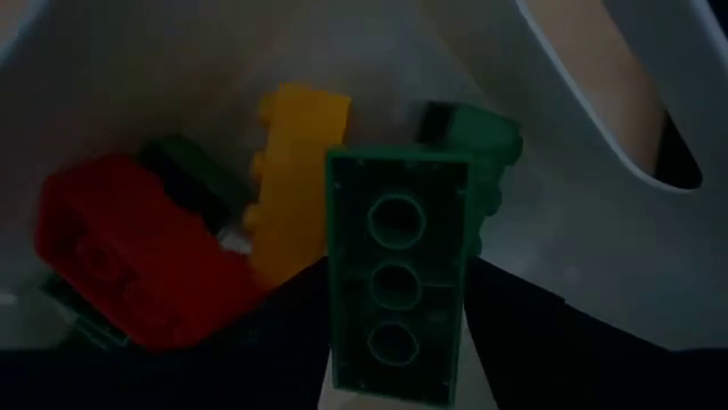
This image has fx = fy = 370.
Suppose the long green brick at x=396, y=284 stays put and the red brick at x=125, y=268 is blown toward it. Would the red brick at x=125, y=268 drift to the right in the photo? -> yes
If a card slides sideways across the lens and the red brick at x=125, y=268 is still visible after the long green brick at x=396, y=284 is hidden, which side did the card come from, right or left? -> right
After mirroring the image left-to-right, which would appear higher, the yellow brick at x=294, y=171 or the long green brick at x=396, y=284? -> the yellow brick
